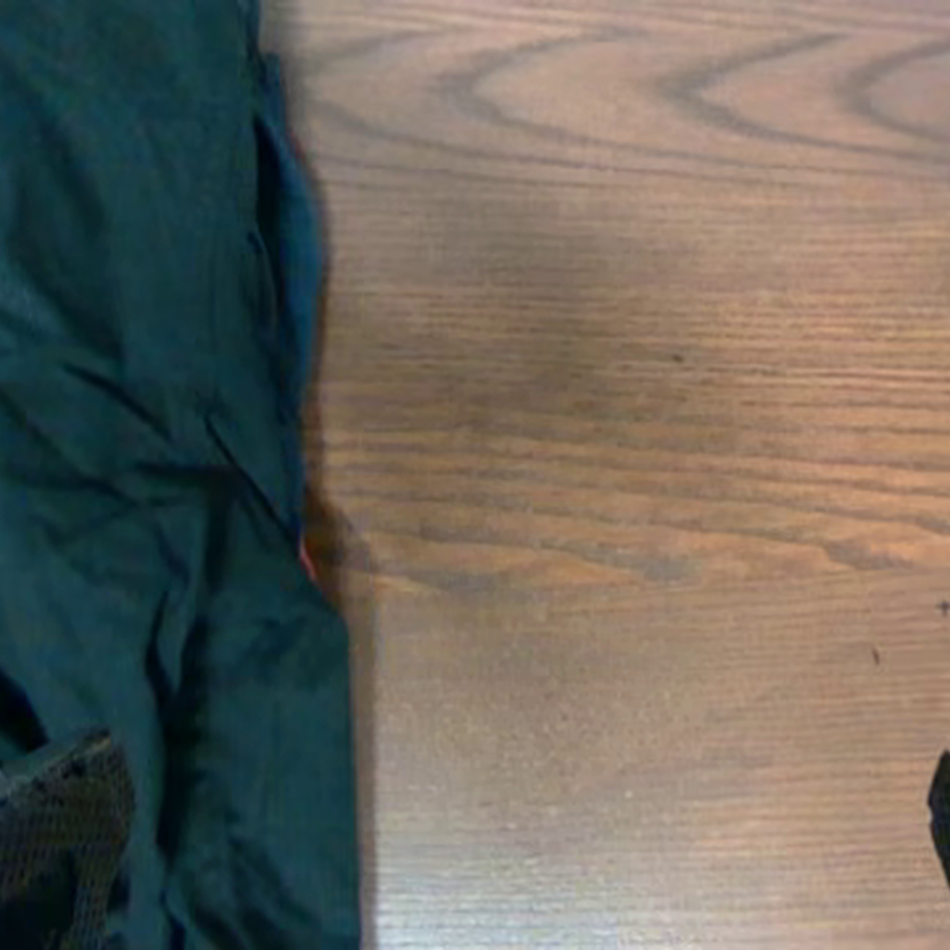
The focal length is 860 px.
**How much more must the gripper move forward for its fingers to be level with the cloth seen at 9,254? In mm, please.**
238

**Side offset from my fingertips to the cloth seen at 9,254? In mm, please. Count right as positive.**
-190

